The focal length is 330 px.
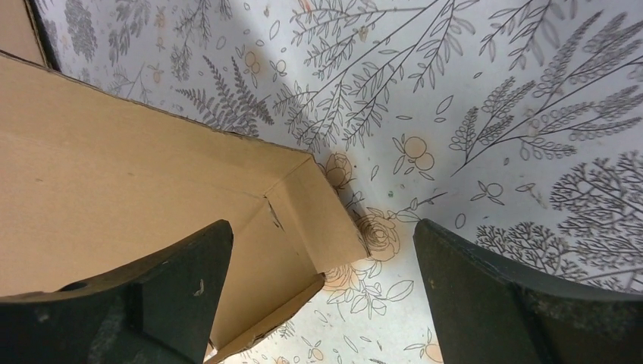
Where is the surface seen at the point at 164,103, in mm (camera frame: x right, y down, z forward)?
(-125, -64, 254)

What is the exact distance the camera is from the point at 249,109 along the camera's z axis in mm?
200

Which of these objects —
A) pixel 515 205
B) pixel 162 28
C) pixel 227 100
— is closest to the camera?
pixel 515 205

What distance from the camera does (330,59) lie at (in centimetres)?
15.9

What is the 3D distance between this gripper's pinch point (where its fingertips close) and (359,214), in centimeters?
3.1

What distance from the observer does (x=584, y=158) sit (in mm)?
112

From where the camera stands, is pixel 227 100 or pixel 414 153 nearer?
pixel 414 153

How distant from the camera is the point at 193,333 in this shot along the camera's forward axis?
10.4cm

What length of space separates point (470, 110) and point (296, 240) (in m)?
0.12

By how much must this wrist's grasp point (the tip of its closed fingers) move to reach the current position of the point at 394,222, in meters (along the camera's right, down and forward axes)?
(0.035, 0.000, 0.013)

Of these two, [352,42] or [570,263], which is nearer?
[570,263]

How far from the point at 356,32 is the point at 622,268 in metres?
0.14

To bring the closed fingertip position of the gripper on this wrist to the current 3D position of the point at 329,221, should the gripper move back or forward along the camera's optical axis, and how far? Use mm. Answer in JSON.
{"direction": "forward", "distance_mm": 30}

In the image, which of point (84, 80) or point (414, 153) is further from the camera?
point (84, 80)

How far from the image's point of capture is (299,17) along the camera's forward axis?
0.535ft

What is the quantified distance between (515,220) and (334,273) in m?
0.10

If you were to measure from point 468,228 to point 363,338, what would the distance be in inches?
3.88

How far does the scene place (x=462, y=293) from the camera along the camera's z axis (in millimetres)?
96

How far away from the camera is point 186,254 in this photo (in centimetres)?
10.1

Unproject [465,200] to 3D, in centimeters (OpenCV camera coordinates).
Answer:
(6.0, 0.6, 13.9)

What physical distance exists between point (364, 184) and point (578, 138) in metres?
0.09

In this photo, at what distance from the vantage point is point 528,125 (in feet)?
0.39

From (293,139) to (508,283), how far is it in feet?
0.44

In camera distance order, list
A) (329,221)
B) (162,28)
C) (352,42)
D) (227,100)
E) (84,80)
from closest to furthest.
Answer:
(352,42)
(329,221)
(227,100)
(162,28)
(84,80)

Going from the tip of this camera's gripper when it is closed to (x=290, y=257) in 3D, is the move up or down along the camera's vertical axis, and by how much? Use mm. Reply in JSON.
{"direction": "down", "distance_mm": 28}

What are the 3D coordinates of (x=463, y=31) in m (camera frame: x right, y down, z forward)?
(0.053, -0.058, 0.123)

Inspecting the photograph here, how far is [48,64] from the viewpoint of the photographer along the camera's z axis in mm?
353
